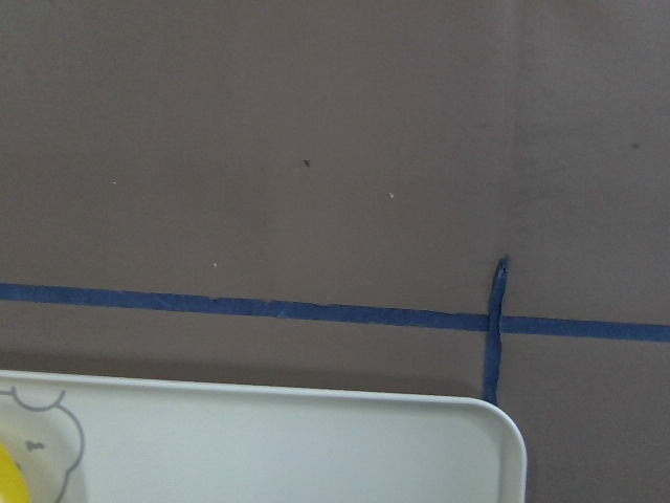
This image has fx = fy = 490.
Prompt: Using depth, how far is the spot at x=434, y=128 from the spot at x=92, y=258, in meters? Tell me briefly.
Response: About 0.217 metres apart.

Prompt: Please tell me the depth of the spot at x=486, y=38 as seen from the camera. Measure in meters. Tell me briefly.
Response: About 0.293 metres from the camera.

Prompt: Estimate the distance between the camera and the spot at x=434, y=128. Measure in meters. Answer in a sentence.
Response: The spot at x=434, y=128 sits about 0.290 metres away.

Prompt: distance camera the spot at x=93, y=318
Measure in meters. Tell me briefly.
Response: 0.285 metres, roughly.

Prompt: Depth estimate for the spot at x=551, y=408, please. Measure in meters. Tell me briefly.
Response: Estimated at 0.284 metres.

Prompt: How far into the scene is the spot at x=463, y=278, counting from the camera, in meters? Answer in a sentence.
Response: It's 0.287 metres away.

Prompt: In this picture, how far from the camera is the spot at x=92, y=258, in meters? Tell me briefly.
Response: About 0.287 metres from the camera.

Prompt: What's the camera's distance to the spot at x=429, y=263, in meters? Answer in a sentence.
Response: It's 0.287 metres away.

